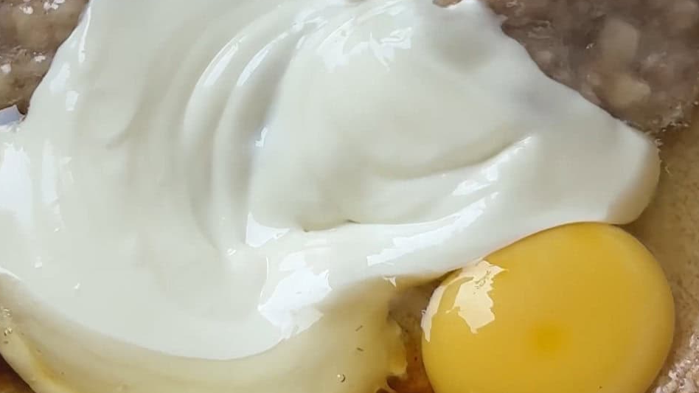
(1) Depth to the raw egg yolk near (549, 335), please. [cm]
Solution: 27.3
